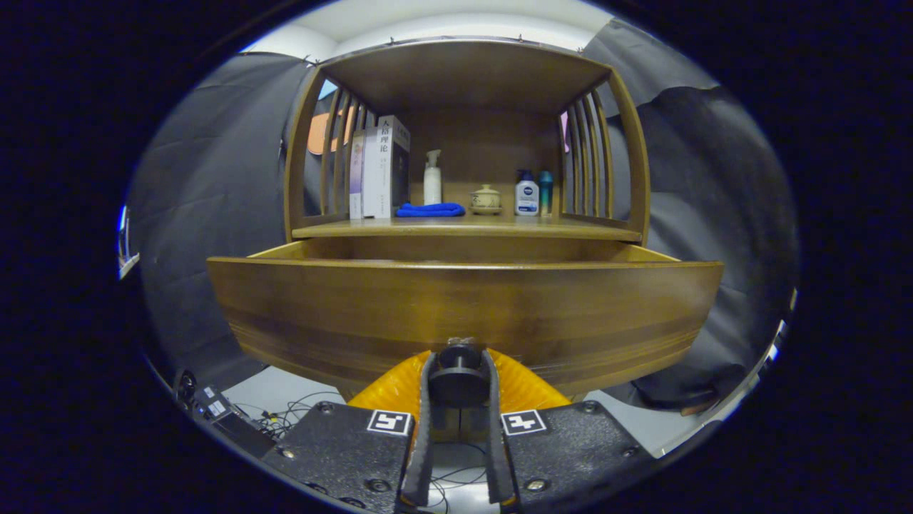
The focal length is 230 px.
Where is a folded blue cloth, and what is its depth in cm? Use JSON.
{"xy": [431, 210], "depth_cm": 47.4}
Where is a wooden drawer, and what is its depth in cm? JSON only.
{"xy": [463, 308], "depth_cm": 14.4}
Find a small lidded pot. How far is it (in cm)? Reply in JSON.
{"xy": [486, 199], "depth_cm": 52.8}
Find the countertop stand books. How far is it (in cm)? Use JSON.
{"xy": [377, 170], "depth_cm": 43.3}
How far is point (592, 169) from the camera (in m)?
0.39
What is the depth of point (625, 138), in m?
0.69
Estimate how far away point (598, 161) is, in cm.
36.6
